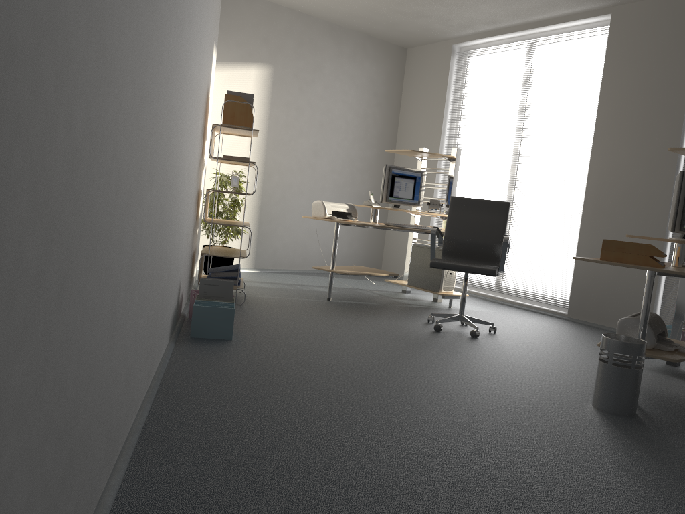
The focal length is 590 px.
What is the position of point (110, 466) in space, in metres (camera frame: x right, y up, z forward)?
(-0.67, -0.60, 1.70)

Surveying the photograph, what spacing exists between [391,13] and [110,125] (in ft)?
19.0

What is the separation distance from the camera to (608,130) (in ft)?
18.2

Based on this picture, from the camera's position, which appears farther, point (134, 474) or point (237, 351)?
point (237, 351)

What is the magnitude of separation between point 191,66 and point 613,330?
171 inches

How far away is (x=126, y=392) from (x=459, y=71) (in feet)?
20.6

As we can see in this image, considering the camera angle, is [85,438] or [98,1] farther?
[85,438]

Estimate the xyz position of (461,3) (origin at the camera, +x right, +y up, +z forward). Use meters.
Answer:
(1.18, 2.53, 5.92)

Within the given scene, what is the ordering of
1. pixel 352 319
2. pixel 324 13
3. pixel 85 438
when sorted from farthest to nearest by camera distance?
pixel 324 13
pixel 352 319
pixel 85 438

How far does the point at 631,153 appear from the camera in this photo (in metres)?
5.38

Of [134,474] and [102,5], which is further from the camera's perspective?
[134,474]

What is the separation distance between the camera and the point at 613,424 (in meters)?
2.77

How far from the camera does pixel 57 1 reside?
86 centimetres

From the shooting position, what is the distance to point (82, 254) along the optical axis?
1150 mm

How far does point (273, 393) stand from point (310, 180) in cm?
472

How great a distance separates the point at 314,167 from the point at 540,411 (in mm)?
4844

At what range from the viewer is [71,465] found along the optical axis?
1.23 meters

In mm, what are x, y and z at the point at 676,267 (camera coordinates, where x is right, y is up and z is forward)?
(1931, -60, 3429)

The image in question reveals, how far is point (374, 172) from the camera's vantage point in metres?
7.73

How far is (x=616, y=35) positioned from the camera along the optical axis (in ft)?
18.1

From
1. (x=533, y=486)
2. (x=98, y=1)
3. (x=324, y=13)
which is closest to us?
(x=98, y=1)

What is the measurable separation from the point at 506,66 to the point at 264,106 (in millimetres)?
2777

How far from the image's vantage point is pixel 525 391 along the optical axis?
3.16 meters
